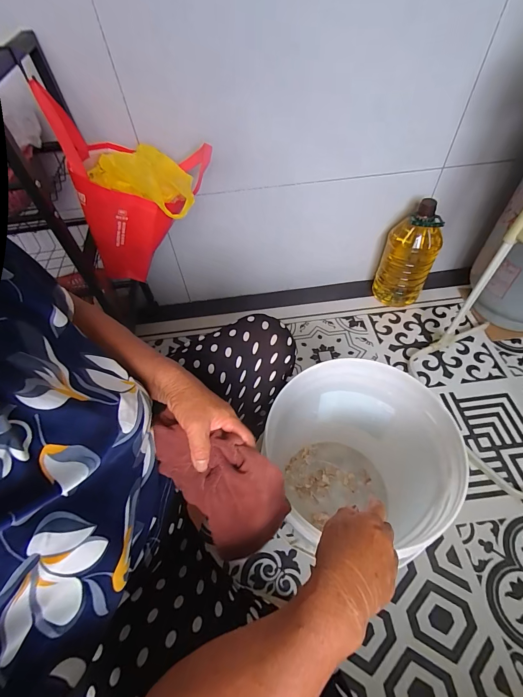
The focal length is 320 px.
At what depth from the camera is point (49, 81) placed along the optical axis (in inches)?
24.79

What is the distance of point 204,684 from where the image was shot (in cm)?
23.9

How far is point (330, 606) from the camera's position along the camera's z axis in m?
0.264

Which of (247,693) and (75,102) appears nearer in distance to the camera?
(247,693)

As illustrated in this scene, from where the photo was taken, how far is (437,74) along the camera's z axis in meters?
0.698

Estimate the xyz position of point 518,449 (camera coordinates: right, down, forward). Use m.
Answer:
(0.653, 0.256, 0.824)

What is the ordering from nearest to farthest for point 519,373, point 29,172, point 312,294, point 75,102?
1. point 29,172
2. point 75,102
3. point 519,373
4. point 312,294

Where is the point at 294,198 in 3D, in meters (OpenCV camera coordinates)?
(0.095, -0.436, 0.941)

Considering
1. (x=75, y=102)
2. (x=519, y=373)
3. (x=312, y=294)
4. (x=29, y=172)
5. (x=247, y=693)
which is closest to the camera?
(x=247, y=693)

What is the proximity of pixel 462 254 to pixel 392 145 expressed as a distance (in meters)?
0.514

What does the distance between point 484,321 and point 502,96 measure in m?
0.597

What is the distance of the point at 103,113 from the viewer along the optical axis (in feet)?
2.360

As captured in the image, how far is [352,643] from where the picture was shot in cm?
25.9

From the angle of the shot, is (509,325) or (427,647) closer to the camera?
(427,647)

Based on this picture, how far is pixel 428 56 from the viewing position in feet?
2.185

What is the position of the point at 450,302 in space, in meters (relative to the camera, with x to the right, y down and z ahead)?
(0.655, -0.159, 1.125)

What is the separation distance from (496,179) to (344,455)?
2.920ft

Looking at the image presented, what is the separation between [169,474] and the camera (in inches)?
15.85

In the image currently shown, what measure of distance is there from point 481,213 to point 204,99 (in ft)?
2.886

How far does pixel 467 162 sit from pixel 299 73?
20.23 inches

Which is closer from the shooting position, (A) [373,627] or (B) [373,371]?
(B) [373,371]

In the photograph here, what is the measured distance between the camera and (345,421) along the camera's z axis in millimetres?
745

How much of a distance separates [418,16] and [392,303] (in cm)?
71.8
